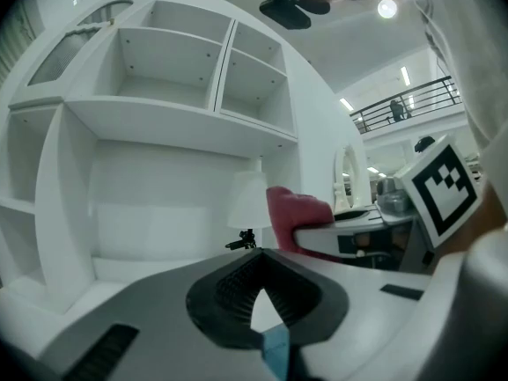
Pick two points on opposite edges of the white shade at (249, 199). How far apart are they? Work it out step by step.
Actual size ≈ 15.7 cm
Opposite edges: (249, 172), (249, 228)
Apparent size = 228 - 172 = 56 px
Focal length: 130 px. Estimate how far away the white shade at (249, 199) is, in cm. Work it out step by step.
Depth = focal length × actual size / apparent size = 130 × 15.7 / 56 = 36.4 cm
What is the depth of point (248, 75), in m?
0.40
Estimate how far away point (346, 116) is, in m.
1.19
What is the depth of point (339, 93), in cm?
261.9
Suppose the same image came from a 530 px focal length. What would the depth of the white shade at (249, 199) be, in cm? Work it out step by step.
Depth = focal length × actual size / apparent size = 530 × 15.7 / 56 = 148.6 cm
